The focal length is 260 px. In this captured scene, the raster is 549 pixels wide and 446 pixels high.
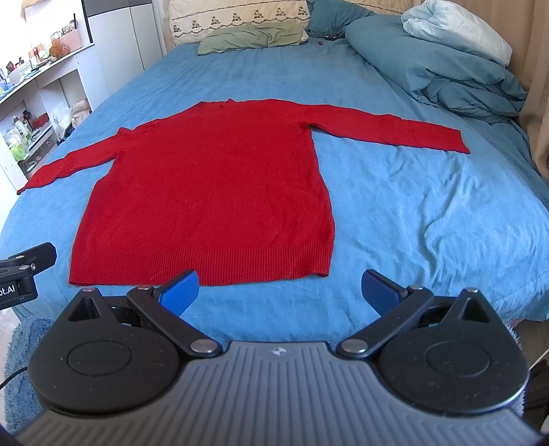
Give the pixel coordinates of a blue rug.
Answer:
(21, 347)

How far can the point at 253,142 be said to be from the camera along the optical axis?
52.6cm

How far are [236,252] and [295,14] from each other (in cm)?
179.5

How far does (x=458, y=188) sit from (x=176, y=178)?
1.802 feet

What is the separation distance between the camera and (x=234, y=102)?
70.9 centimetres

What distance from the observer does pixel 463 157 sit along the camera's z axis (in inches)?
18.79

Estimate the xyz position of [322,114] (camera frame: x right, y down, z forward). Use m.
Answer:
(0.115, -0.272, 0.617)

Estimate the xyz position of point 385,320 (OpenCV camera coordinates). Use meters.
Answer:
(0.033, 0.031, 0.068)

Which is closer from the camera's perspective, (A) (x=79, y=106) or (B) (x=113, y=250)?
(B) (x=113, y=250)

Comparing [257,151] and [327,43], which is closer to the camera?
[257,151]

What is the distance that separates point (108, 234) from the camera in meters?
0.36

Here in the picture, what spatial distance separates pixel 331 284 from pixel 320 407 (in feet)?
0.92

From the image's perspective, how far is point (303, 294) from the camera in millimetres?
301

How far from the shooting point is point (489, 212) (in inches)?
14.24

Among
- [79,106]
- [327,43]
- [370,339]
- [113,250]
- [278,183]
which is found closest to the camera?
[370,339]

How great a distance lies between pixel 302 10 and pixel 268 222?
1761 mm

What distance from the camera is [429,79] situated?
1.974 feet

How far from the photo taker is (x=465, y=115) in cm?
61.0
